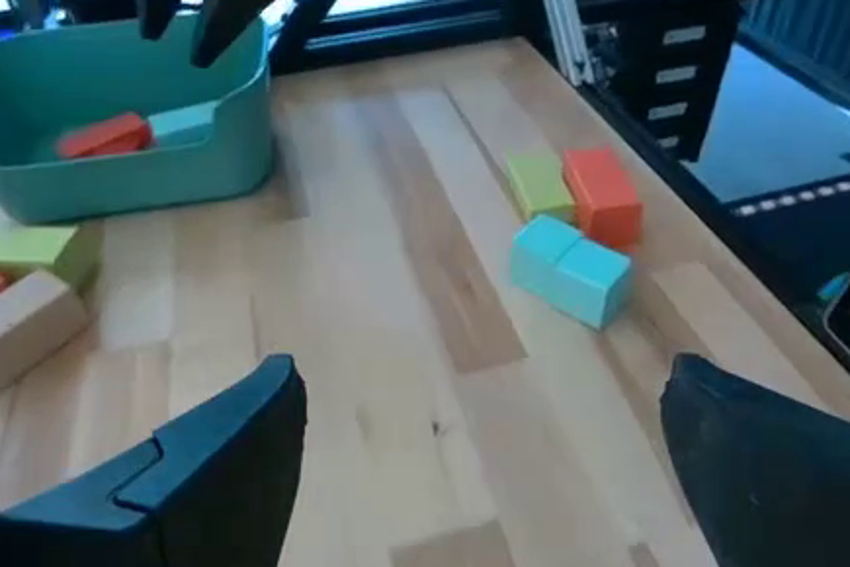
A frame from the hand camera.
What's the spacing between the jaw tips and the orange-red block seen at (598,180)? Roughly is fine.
12 inches.
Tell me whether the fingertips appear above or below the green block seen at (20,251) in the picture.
Below.
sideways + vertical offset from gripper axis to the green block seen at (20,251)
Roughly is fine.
9 inches left and 2 inches down.
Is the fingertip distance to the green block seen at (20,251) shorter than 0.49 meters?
yes
